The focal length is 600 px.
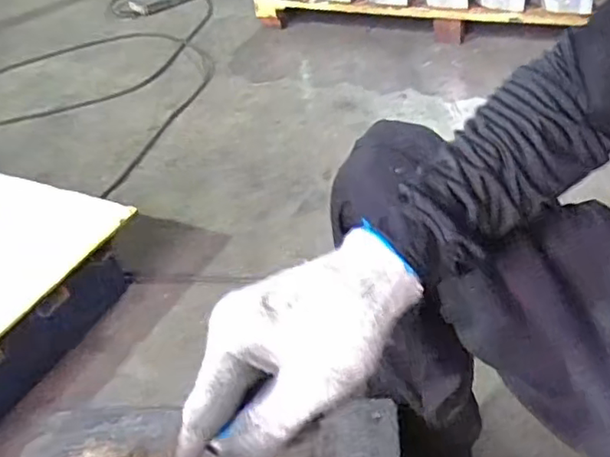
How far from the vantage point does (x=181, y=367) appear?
1.004m

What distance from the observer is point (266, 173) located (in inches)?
54.14

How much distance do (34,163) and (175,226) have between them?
1.829 ft

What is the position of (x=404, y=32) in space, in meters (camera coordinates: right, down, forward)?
(0.299, -0.577, 1.753)

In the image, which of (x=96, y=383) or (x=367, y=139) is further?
(x=96, y=383)

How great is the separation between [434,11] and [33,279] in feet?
4.000

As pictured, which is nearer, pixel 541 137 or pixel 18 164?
pixel 541 137

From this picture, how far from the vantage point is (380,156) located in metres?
0.519

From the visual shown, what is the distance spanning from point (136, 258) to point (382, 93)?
0.756m

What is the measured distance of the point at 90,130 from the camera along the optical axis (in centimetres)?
167.0

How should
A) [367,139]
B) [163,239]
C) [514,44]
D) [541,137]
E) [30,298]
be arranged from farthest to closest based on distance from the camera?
[514,44] → [163,239] → [30,298] → [367,139] → [541,137]

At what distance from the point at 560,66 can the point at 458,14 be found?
139.6 centimetres

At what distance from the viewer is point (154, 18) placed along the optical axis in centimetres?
208.5

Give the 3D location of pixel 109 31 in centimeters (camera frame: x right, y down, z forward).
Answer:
(-57.2, -60.3, 199.4)

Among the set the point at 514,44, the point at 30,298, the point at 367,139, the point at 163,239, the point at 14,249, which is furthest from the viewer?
the point at 514,44

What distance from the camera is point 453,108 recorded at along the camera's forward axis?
1449 millimetres

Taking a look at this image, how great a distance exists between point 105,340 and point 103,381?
0.079m

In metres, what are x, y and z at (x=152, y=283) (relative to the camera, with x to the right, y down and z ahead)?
(-0.265, 0.101, 1.159)

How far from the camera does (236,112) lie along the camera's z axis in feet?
5.185

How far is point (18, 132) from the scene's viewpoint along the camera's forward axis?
1.677 m

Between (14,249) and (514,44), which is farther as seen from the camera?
(514,44)

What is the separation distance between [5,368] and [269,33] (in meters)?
1.240

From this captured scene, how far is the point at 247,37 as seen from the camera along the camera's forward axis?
6.485 feet
